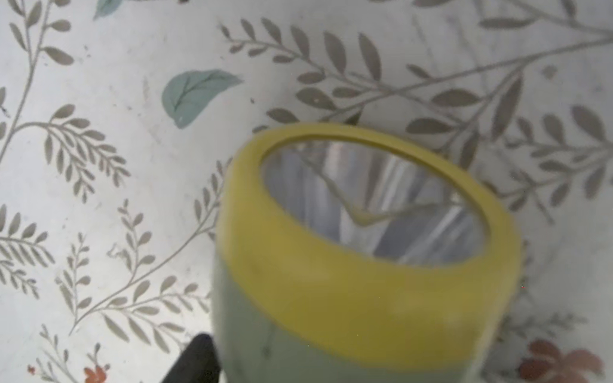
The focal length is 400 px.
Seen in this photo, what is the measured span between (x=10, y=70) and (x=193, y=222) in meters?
0.067

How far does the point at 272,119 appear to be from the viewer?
0.089 meters

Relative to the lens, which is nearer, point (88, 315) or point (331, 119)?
point (331, 119)

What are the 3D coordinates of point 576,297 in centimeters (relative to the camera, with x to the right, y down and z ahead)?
(5.2, 1.8, 8.0)

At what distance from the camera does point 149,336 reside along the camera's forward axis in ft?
0.419

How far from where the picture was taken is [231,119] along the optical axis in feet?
0.303

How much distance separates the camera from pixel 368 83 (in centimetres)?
7.9

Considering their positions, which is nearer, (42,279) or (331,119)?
(331,119)

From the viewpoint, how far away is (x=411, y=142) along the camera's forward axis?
0.263ft

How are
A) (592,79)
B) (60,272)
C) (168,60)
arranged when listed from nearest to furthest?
(592,79) < (168,60) < (60,272)

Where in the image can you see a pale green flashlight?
[351,315]

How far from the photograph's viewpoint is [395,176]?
80 millimetres

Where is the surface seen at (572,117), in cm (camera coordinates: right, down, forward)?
(4.7, -1.2, 6.9)

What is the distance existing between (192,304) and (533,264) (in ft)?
0.281

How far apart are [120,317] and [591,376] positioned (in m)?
0.121

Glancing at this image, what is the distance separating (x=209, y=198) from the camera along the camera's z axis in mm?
102

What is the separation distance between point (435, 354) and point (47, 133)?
0.113 metres

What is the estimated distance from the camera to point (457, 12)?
0.069 meters
